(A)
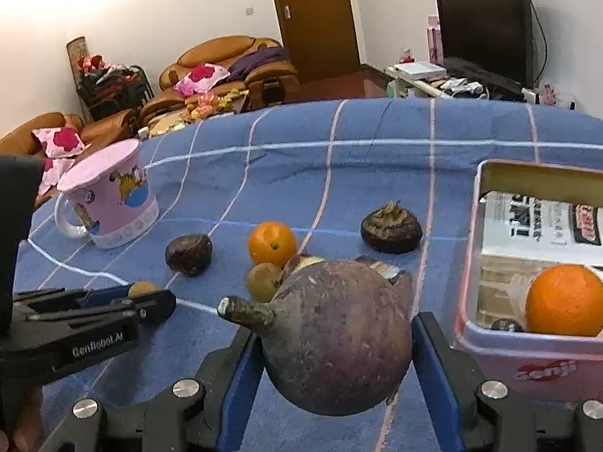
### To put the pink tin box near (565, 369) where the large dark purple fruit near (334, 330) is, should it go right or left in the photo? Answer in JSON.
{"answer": "left"}

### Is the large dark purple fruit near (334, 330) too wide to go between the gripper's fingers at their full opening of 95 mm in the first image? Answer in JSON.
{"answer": false}

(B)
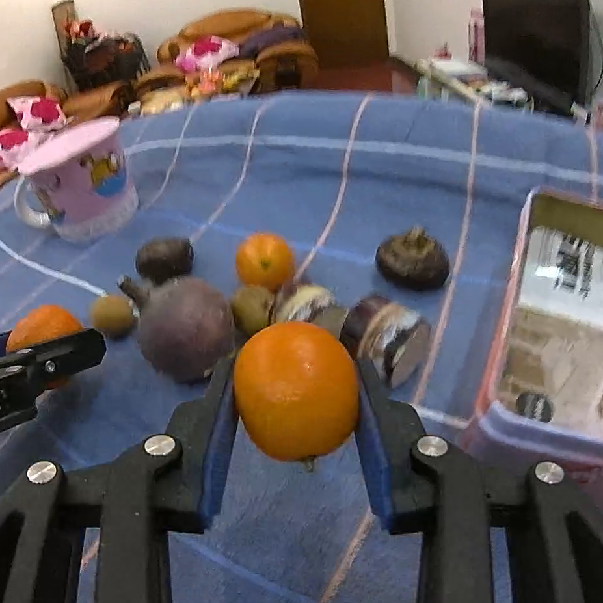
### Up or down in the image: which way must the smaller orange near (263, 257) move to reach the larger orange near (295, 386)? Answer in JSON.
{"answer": "down"}

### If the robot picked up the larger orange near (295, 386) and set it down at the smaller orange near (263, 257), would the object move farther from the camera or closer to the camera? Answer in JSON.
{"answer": "farther"}

